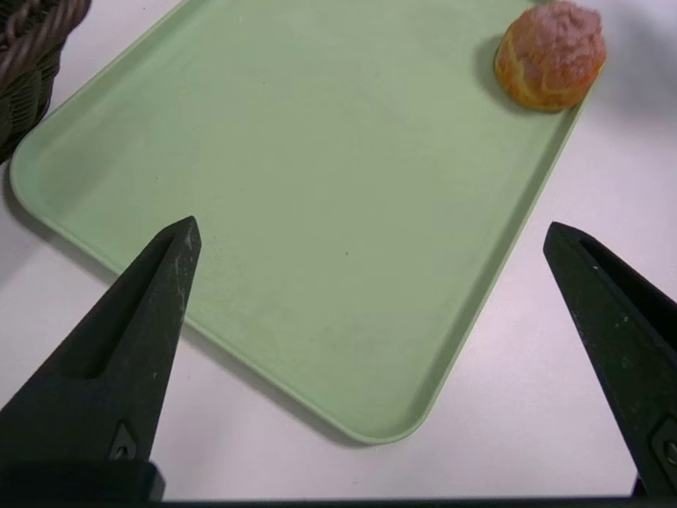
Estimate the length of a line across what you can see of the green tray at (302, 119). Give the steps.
True size ≈ 27.1 cm
Opposite edges: (164, 18), (506, 255)
Size in the image = √((506 - 164)² + (255 - 18)²) = 416 px
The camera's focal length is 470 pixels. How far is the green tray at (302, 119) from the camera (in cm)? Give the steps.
Depth = focal length · true size / size in the image = 470 · 27.1 / 416 = 30.6 cm
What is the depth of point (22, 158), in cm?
25.4
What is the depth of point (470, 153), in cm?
33.2
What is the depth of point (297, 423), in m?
0.254
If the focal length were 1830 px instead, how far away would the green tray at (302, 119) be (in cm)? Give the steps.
Depth = focal length · true size / size in the image = 1830 · 27.1 / 416 = 119.2 cm
